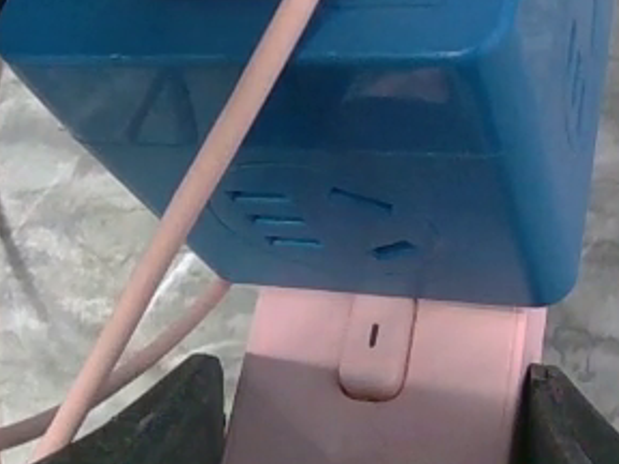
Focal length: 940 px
1. Find the distance between the spot at pixel [488, 211] and the spot at pixel [587, 56]. [meters] Number only.
0.031
2. Report the depth value at the spot at pixel [488, 211]. [meters] Number only.
0.109
3. When you look at this photo, can you tell me which of the two, the spot at pixel [437, 149] or the spot at pixel [3, 129], is positioned farther away from the camera that took it?
spot at pixel [3, 129]
4. At what distance from the camera does the spot at pixel [108, 256] appear in meters? Number only.
0.238
5. The spot at pixel [295, 170] — depth in meters? Number only.
0.111
6. Could you work out the distance between the spot at pixel [295, 170] and the spot at pixel [190, 145] in meters? Number only.
0.013
7. what is distance of the spot at pixel [190, 145] to the camera
[meters] Number only.
0.111
